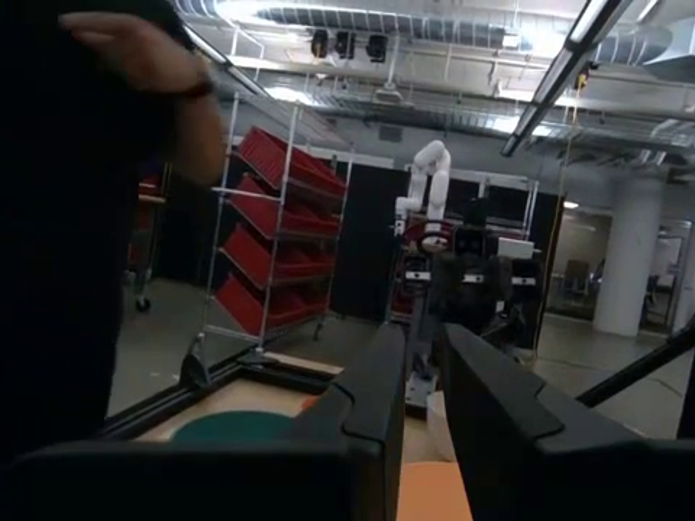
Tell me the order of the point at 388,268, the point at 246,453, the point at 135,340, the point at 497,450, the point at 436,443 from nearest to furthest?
the point at 246,453 < the point at 497,450 < the point at 436,443 < the point at 135,340 < the point at 388,268

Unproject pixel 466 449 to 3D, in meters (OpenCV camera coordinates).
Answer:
(0.022, 0.035, 0.085)

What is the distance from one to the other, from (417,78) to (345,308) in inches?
89.69

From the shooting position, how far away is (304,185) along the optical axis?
3346 mm

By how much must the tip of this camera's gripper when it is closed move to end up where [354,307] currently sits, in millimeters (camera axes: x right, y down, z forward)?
(52, 426, 4354)

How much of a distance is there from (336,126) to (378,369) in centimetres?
529.0

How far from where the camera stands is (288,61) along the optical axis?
15.342 feet

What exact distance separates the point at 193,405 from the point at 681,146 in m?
5.210

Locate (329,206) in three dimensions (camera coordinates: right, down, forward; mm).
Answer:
(-138, -441, 3848)

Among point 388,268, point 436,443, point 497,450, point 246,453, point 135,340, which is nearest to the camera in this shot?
point 246,453

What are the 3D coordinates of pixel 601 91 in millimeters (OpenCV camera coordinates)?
(2285, -1519, 4030)

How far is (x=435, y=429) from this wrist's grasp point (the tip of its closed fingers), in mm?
585

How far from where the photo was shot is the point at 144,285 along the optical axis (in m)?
4.400

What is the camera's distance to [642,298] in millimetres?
4787

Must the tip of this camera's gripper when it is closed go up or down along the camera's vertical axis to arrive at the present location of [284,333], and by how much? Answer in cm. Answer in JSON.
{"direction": "down", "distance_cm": 50.7}

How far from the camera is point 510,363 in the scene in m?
0.081

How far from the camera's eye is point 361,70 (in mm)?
4474

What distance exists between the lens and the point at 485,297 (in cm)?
61.4

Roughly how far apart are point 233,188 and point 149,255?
1.529m

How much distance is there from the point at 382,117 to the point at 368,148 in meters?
0.366

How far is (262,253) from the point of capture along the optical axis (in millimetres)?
3162

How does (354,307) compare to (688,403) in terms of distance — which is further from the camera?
(354,307)

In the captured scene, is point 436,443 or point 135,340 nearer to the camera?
point 436,443

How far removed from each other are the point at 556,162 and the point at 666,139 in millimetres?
1057

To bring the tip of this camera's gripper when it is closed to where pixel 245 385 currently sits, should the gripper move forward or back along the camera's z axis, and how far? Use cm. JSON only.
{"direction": "forward", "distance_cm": 69.9}

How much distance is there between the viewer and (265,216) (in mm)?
3108

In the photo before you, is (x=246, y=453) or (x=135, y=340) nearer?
(x=246, y=453)
